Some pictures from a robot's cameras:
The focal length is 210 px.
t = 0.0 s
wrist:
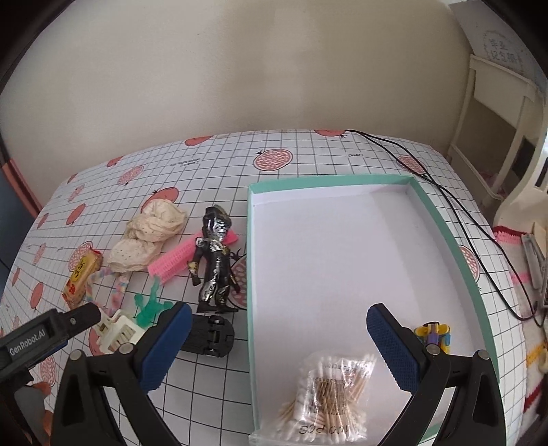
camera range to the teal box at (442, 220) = 0.200 m
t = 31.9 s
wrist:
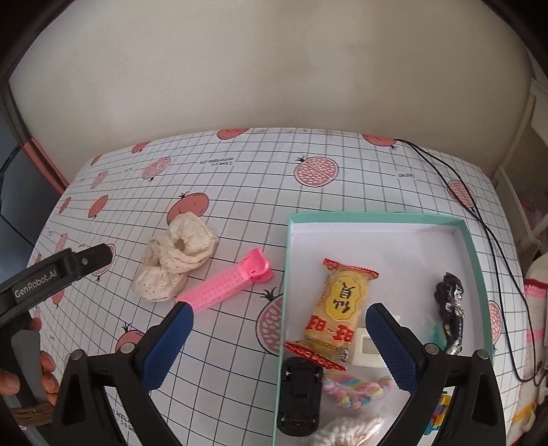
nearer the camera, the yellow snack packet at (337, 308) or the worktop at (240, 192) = The yellow snack packet
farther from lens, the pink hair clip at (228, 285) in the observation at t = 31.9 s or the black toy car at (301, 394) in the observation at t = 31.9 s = The pink hair clip
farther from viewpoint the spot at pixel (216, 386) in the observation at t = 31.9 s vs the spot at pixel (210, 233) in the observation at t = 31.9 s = The spot at pixel (210, 233) in the observation at t = 31.9 s
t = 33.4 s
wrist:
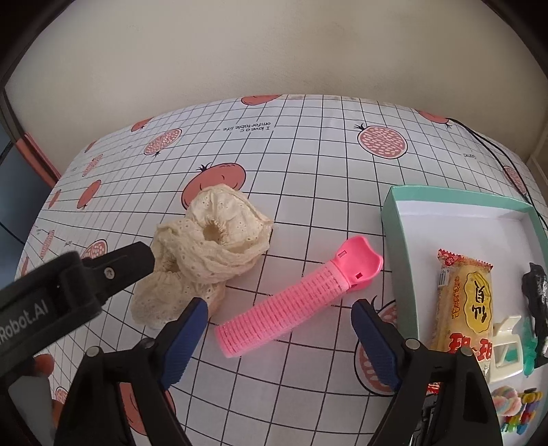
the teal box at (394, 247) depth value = 0.131 m
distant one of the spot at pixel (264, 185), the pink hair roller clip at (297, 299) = The spot at pixel (264, 185)
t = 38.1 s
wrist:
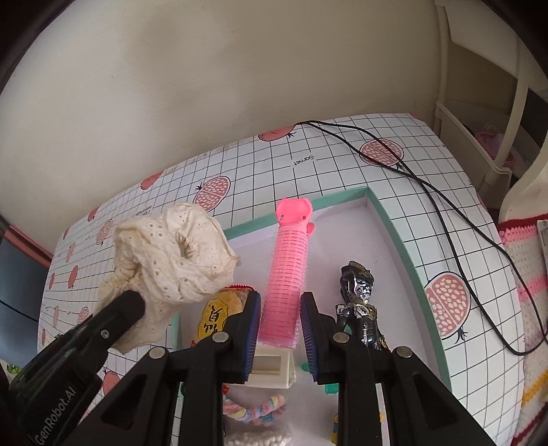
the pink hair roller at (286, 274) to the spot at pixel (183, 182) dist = 0.312 m
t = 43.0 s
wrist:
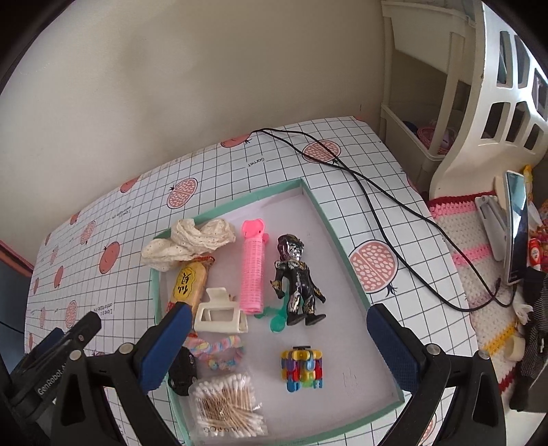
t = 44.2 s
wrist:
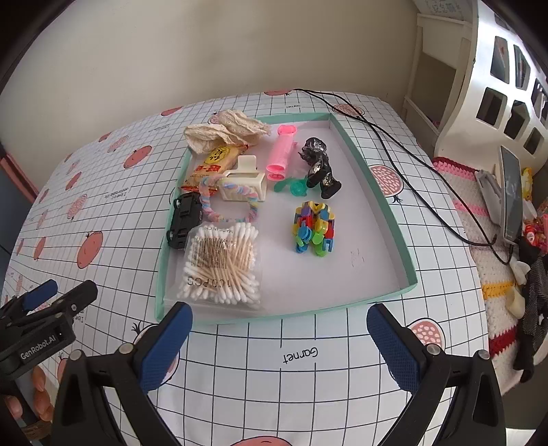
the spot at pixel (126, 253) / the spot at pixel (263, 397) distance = 0.239 m
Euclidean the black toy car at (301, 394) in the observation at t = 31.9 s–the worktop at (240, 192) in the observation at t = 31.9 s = 0.262 m
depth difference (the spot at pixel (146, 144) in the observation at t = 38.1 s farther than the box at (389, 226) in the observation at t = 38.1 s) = 0.216 m
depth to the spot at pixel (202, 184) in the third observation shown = 0.208 m
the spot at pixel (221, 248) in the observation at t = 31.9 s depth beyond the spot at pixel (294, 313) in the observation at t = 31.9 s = 0.053 m
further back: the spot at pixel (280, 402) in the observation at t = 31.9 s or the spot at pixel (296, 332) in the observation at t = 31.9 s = The spot at pixel (296, 332) in the observation at t = 31.9 s
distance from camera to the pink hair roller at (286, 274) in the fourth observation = 0.131 m
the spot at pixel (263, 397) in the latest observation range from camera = 0.145 m
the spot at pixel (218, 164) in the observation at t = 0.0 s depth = 0.345 m
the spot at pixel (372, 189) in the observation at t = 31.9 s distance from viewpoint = 0.270 m
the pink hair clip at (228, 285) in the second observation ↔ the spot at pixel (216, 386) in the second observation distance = 0.109 m
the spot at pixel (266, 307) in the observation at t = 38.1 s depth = 0.127 m
